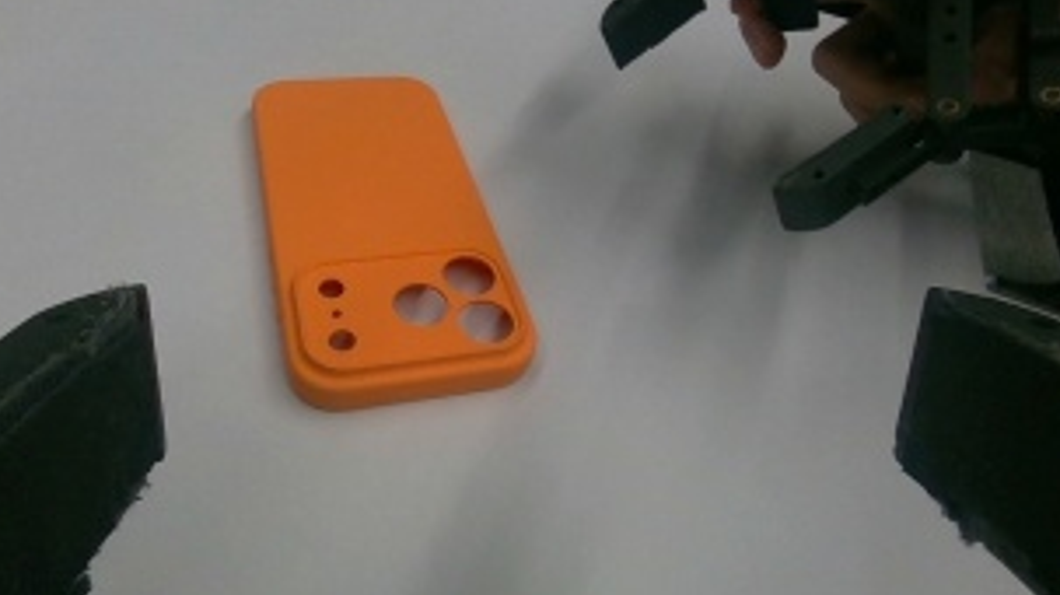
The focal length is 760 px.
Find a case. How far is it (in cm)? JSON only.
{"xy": [393, 239], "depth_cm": 25.1}
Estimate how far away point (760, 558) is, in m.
0.204
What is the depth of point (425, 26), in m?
0.371
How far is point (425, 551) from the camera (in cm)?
19.2
